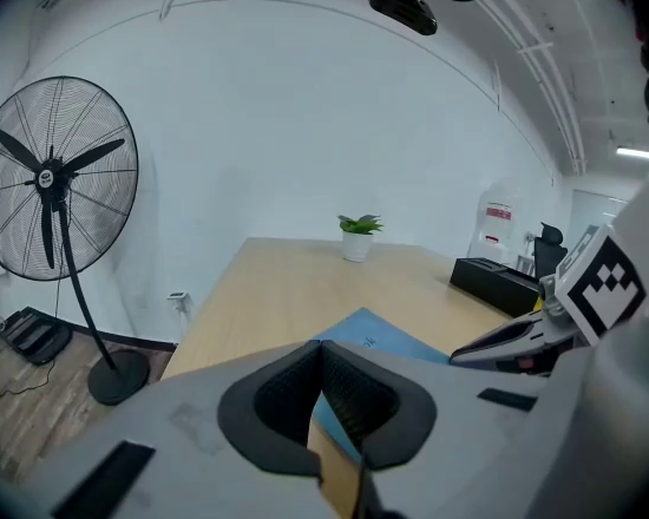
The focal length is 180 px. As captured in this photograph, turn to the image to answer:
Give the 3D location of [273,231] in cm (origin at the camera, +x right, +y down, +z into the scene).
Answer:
(-23.8, -12.9, 79.9)

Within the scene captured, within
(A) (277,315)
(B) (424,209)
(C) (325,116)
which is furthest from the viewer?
(B) (424,209)

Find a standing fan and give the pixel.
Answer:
(50,176)

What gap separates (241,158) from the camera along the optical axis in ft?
2.149

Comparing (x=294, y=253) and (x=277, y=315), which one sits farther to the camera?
(x=294, y=253)

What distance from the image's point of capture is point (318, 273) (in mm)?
473

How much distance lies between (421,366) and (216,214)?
33.78 inches

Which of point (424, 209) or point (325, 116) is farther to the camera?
point (424, 209)

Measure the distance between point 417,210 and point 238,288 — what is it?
1.025 m

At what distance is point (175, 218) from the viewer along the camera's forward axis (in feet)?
2.126

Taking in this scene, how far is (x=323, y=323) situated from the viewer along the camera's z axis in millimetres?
275

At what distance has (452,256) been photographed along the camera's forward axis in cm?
119.0

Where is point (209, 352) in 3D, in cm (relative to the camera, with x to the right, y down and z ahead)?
(-14.1, 11.6, 18.2)

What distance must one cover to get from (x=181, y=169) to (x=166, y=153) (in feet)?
0.347

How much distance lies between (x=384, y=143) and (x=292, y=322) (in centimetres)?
94.5

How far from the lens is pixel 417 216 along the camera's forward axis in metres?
0.988

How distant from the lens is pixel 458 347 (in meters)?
0.231

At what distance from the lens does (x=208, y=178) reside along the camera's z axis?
2.104ft
